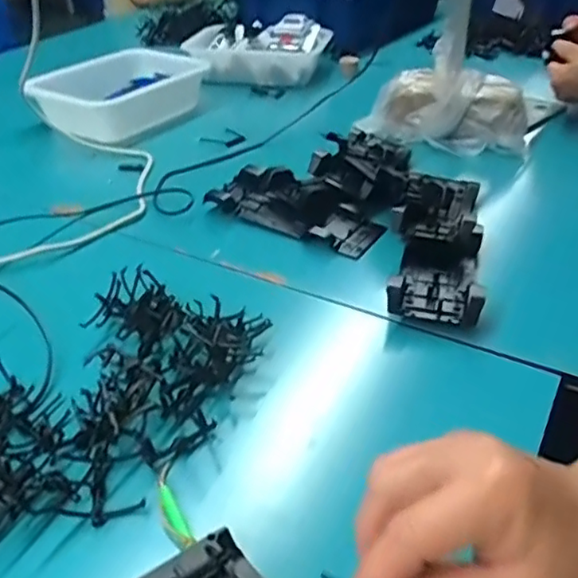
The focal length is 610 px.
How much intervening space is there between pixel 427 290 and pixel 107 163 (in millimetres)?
479

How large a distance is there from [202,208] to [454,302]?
0.971 ft

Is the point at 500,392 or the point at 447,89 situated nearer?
the point at 500,392

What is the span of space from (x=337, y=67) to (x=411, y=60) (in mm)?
275

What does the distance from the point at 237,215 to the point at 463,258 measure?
0.24 metres

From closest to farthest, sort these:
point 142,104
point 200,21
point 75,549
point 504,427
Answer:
point 75,549, point 504,427, point 142,104, point 200,21

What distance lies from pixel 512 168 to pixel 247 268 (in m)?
0.42

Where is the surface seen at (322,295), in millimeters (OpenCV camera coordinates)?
(31, 6, 552)

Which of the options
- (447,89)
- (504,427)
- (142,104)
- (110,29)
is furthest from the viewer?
(110,29)

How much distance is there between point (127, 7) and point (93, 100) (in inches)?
30.37

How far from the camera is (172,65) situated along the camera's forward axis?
95.6 cm

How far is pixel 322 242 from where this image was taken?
60.8 cm

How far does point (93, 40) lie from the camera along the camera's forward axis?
5.526 ft

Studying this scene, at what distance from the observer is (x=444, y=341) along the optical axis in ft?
1.67

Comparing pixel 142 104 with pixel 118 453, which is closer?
pixel 118 453

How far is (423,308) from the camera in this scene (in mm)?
512

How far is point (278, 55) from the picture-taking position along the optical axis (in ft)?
3.33

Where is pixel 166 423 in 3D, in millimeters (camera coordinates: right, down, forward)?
(-88, 97, 439)

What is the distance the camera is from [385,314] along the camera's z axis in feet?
1.70

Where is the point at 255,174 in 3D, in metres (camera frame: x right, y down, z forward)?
(-0.039, -0.131, 0.699)

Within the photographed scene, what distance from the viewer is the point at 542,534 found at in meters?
0.25

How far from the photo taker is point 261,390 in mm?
490
